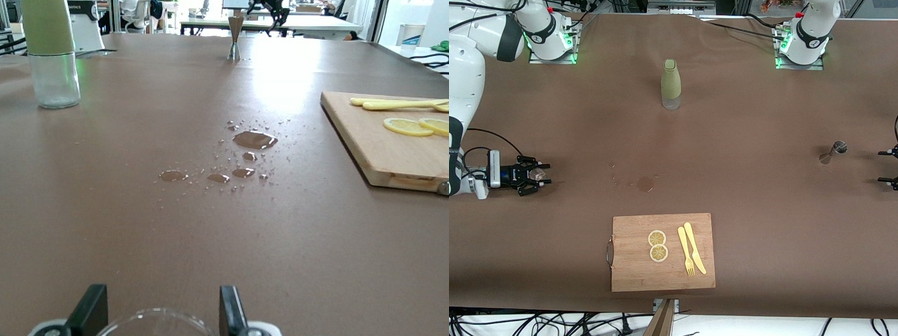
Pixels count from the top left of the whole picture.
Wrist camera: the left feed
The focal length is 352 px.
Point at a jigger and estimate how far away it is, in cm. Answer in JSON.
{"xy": [235, 32], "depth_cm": 102.4}
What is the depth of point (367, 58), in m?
1.128
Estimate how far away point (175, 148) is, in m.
0.426
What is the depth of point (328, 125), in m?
0.513
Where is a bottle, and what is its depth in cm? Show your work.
Pixel: (48, 30)
Endpoints: (25, 35), (71, 27)
Apparent size = sqrt((71 - 25)**2 + (35 - 27)**2) = 47 px
Real size ~ 6.9 cm
Distance from the camera = focal length * real size / apparent size = 352 * 6.9 / 47 = 51.7 cm
